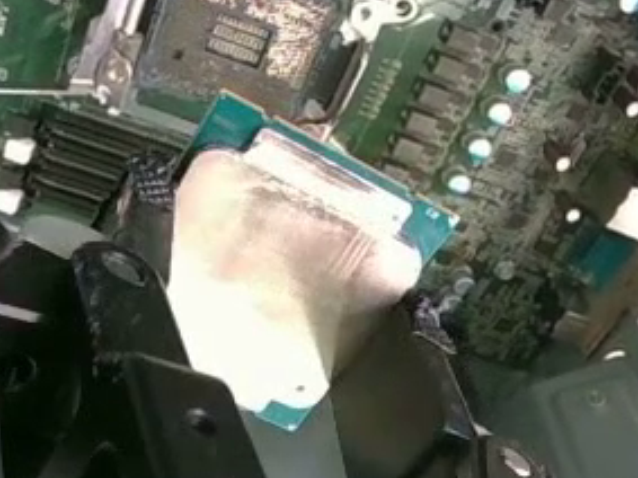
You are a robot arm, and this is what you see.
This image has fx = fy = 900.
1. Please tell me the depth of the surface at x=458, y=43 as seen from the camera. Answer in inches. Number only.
12.1
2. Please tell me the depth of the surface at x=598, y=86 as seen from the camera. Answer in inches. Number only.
12.5
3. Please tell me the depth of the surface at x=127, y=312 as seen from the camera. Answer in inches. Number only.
3.9
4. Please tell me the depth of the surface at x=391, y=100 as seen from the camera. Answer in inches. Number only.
12.6
